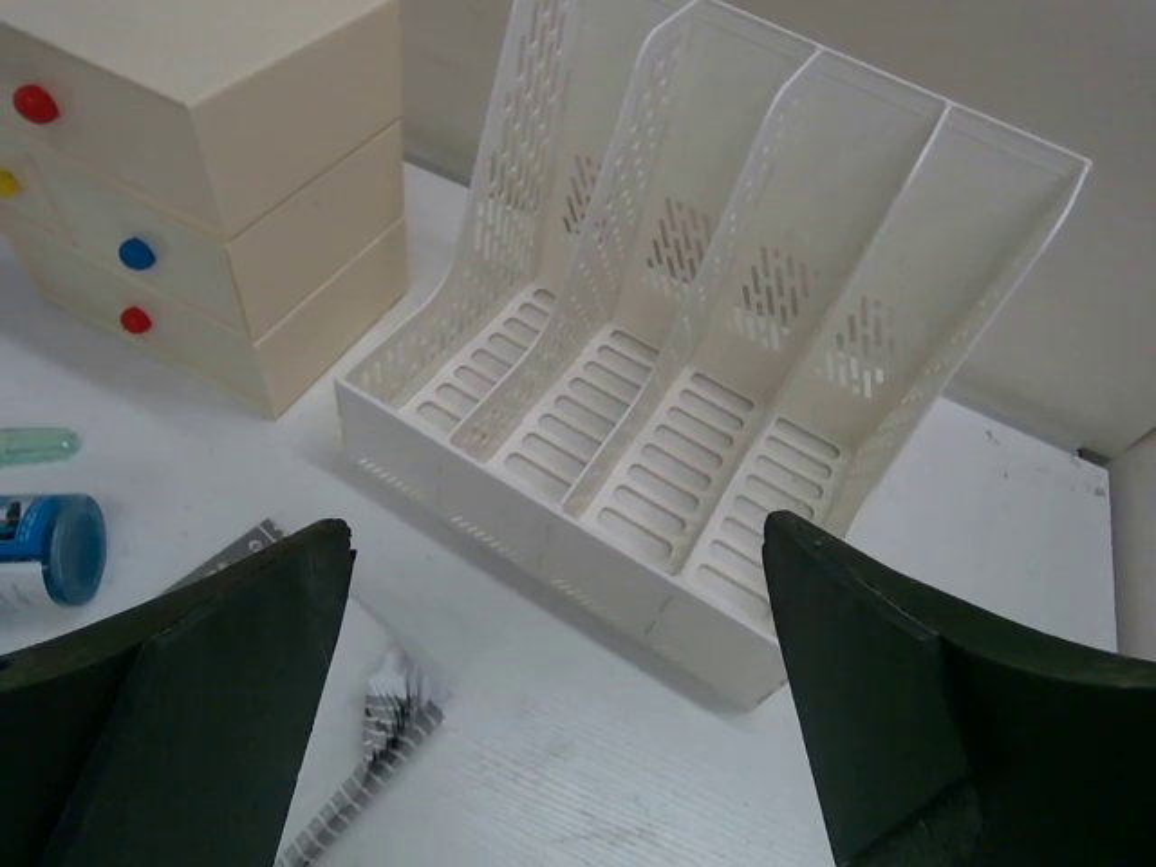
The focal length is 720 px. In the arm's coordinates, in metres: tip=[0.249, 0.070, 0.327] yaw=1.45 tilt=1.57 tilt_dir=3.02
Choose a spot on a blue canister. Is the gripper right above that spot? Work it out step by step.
Blue canister: pixel (49, 531)
Going straight down, the gripper lands at: (472, 833)
Offset right in the picture ≈ -0.243 m
Offset up in the picture ≈ 0.126 m
Picture right, in the arm's axes = (cos(yaw), sin(yaw)) = (cos(1.45), sin(1.45)) = (0.121, 0.993)
Picture up, in the arm's axes = (-sin(yaw), cos(yaw)) = (-0.993, 0.121)
Move = offset right × picture right + offset up × picture up = -0.243 × (0.121, 0.993) + 0.126 × (-0.993, 0.121) = (-0.155, -0.226) m
Target = tip + move = (0.249, 0.070) + (-0.155, -0.226) = (0.094, -0.156) m
Length of the move = √((-0.155)² + (-0.226)²) = 0.274 m
Lined up (within 0.02 m)? 0.274 ≥ 0.02, so no
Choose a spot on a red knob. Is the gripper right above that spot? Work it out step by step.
Red knob: pixel (33, 103)
Going straight down, the gripper lands at: (472, 833)
Offset right in the picture ≈ -0.267 m
Offset up in the picture ≈ 0.290 m
Picture right, in the arm's axes = (cos(yaw), sin(yaw)) = (cos(1.45), sin(1.45)) = (0.121, 0.993)
Picture up, in the arm's axes = (-sin(yaw), cos(yaw)) = (-0.993, 0.121)
Move = offset right × picture right + offset up × picture up = -0.267 × (0.121, 0.993) + 0.290 × (-0.993, 0.121) = (-0.320, -0.230) m
Target = tip + move = (0.249, 0.070) + (-0.320, -0.230) = (-0.071, -0.160) m
Length of the move = √((-0.320)² + (-0.230)²) = 0.394 m
Lined up (within 0.02 m)? 0.394 ≥ 0.02, so no
